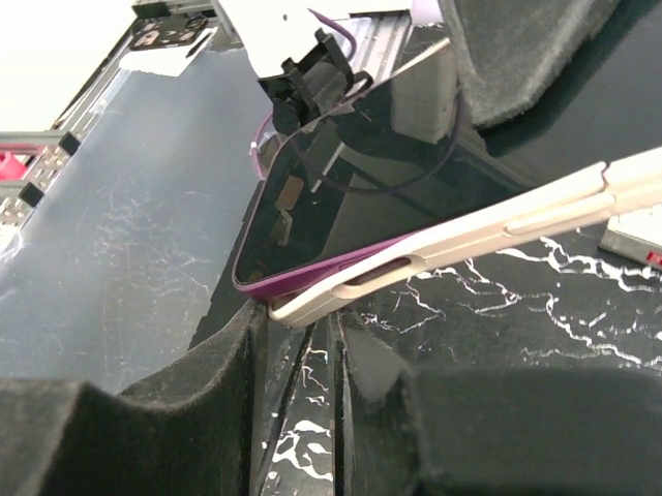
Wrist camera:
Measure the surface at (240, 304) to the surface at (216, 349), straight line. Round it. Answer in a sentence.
The real-world distance between the surface at (240, 304) and the surface at (216, 349) is approximately 0.38 m.

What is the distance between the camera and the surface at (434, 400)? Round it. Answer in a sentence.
The image puts the surface at (434, 400) at a depth of 0.04 m.

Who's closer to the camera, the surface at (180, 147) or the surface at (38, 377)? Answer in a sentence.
Between the surface at (180, 147) and the surface at (38, 377), the one closer to the camera is the surface at (38, 377).

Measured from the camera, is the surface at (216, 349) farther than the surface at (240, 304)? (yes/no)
No.

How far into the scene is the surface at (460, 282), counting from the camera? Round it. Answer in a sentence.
The estimated depth of the surface at (460, 282) from the camera is 0.42 m.

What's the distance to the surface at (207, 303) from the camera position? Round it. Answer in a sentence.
From the viewpoint of this photo, the surface at (207, 303) is 0.48 m away.

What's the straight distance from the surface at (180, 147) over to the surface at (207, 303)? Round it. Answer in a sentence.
The Euclidean distance from the surface at (180, 147) to the surface at (207, 303) measures 0.28 m.

